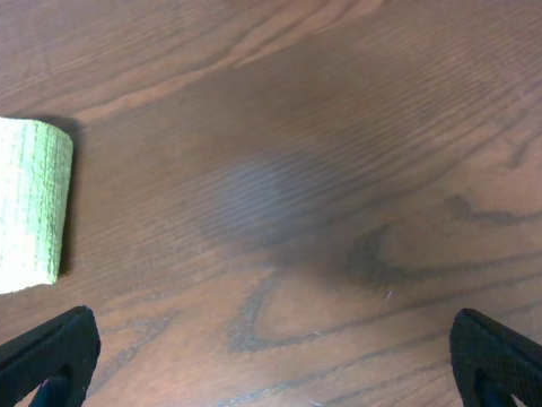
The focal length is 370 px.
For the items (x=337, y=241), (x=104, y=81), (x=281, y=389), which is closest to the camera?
(x=281, y=389)

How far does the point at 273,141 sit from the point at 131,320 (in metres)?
0.168

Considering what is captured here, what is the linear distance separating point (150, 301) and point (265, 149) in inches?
5.56

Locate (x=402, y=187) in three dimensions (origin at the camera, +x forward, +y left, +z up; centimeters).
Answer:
(26.3, -9.4, 1.2)

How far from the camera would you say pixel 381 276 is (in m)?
0.244

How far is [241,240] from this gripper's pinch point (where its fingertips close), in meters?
0.172

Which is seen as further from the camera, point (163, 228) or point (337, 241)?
point (163, 228)

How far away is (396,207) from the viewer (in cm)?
25.9

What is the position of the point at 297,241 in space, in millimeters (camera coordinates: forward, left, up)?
(260, -19, -27)

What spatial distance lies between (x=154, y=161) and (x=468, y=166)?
0.240 metres

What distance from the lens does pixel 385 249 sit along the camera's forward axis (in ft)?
0.818

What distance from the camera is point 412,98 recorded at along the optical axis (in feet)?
0.942

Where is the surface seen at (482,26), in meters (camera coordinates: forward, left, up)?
(0.302, -0.176, 0.147)

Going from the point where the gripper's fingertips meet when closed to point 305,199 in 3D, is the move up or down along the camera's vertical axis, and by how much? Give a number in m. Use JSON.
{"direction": "up", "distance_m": 0.037}

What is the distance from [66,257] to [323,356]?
0.671 ft

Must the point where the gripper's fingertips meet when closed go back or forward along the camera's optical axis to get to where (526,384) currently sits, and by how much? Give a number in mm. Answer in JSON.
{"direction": "back", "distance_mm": 28}

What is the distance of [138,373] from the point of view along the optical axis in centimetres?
24.3

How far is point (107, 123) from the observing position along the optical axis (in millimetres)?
320

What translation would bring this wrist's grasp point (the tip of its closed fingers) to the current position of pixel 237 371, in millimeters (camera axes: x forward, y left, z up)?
(140, 21, -73)

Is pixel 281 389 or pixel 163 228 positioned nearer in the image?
pixel 281 389

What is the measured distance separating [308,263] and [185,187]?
0.370 feet

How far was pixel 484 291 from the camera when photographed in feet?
0.761

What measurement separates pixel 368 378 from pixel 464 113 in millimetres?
202

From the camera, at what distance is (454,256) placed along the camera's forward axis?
9.52 inches

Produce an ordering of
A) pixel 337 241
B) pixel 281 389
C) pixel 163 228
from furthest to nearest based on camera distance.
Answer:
pixel 163 228 > pixel 337 241 > pixel 281 389

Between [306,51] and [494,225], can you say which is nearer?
[494,225]

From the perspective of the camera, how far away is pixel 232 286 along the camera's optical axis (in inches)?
10.03
